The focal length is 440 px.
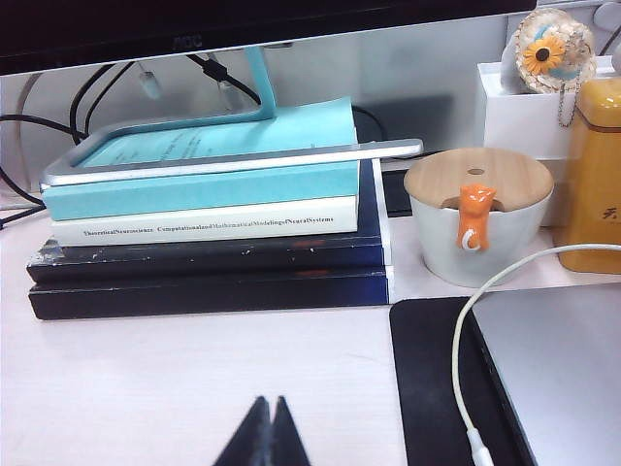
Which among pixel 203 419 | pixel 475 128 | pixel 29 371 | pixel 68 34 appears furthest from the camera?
pixel 475 128

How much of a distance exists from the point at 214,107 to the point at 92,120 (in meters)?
0.153

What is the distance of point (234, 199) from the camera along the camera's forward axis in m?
0.352

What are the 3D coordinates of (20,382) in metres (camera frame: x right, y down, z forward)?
(-0.208, 0.107, 0.311)

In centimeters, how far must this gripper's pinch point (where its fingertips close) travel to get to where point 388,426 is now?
18.1

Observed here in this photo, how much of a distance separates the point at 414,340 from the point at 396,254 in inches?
4.25

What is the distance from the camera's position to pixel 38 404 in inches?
11.52

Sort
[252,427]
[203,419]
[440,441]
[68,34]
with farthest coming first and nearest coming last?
[68,34], [203,419], [440,441], [252,427]

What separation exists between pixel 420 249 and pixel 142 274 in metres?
0.239

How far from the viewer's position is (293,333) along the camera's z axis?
12.82 inches

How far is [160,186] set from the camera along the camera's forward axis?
0.348 metres

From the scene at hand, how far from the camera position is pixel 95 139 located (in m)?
0.443

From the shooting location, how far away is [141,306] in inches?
14.00

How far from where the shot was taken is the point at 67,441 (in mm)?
266

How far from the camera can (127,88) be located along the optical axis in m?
0.512

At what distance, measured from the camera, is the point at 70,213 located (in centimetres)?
36.1

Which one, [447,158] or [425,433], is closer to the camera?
[425,433]

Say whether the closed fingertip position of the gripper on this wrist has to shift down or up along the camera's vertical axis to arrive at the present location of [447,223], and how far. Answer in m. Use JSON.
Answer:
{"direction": "up", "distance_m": 0.043}

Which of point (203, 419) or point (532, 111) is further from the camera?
point (532, 111)

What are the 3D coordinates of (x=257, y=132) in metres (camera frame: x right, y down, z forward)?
(-0.056, -0.095, 0.422)

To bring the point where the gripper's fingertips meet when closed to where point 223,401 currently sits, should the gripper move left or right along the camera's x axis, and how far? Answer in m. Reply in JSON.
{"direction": "left", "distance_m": 0.049}

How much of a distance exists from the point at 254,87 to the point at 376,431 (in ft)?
1.243

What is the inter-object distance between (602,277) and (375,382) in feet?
0.662

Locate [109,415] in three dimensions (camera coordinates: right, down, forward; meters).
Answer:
(-0.131, 0.116, 0.280)

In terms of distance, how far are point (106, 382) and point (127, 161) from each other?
18.4 cm

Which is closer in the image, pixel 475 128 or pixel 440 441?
pixel 440 441

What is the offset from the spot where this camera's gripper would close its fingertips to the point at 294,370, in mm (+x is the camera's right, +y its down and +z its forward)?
(-5, 56, 199)
